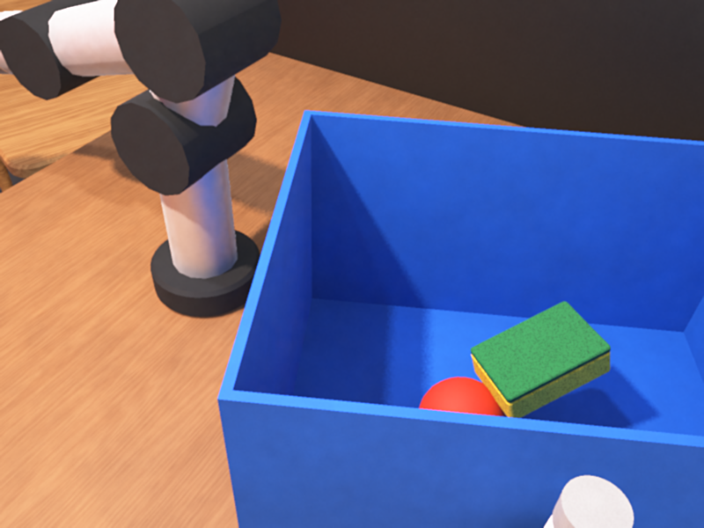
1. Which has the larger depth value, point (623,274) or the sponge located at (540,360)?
point (623,274)
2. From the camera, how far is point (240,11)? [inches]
18.9 inches
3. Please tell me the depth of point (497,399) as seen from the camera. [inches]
20.3 inches
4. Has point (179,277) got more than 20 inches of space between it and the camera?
yes
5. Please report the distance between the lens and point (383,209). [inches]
23.7 inches
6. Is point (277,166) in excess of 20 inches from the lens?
yes
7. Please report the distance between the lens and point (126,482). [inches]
20.8 inches
